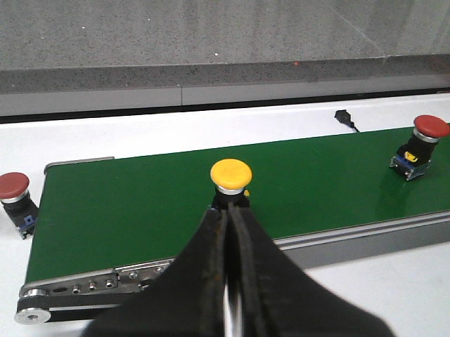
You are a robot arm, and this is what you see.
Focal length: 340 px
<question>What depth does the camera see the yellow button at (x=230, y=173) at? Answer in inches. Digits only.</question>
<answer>11.6</answer>
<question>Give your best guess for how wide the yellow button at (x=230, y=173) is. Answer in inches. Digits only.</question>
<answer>1.4</answer>
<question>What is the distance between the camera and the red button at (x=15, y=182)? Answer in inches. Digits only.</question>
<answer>15.0</answer>
